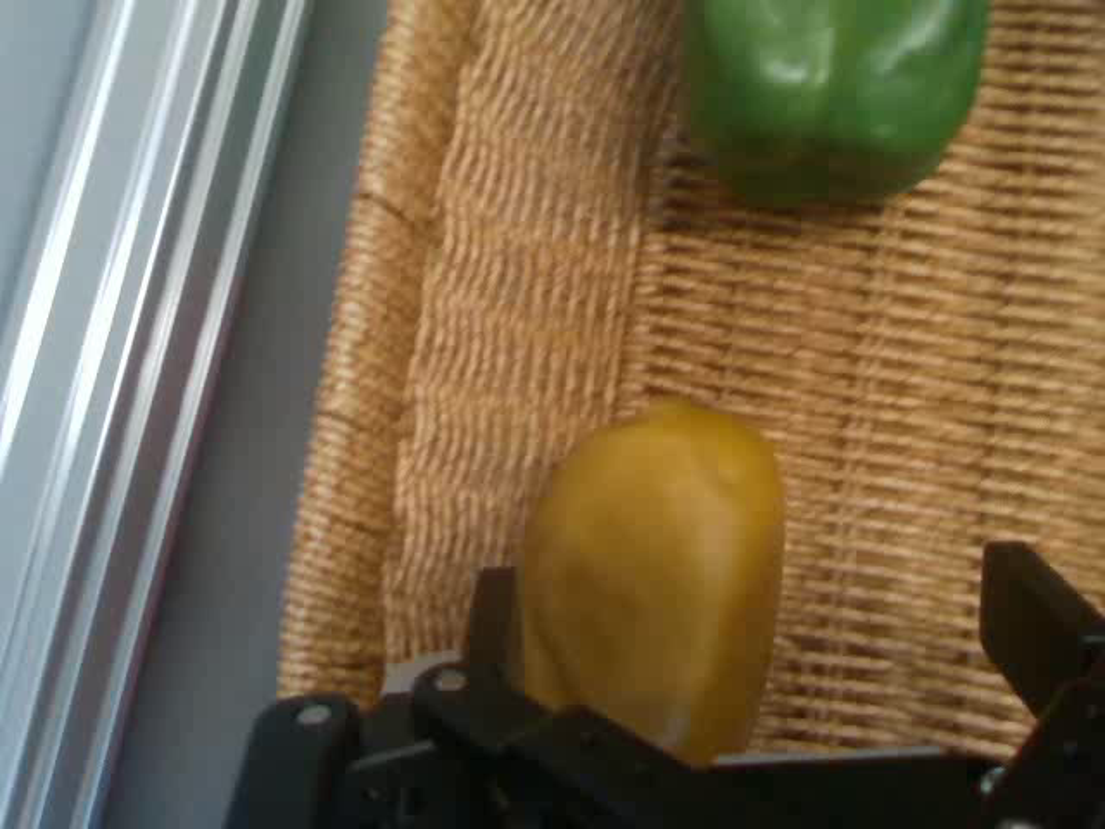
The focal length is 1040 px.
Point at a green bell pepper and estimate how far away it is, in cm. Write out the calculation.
Location: (827, 87)
Edges: (686, 102), (974, 102)
Span in pixels = 974 - 686 = 288 px
True span ~ 5.8 cm
Depth = focal length * true span / span in pixels = 1040 * 5.8 / 288 = 20.9 cm
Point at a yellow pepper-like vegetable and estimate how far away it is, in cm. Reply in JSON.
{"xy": [658, 569], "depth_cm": 20.5}
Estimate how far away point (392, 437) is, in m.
0.23
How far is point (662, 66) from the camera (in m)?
0.27
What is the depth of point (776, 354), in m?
0.25
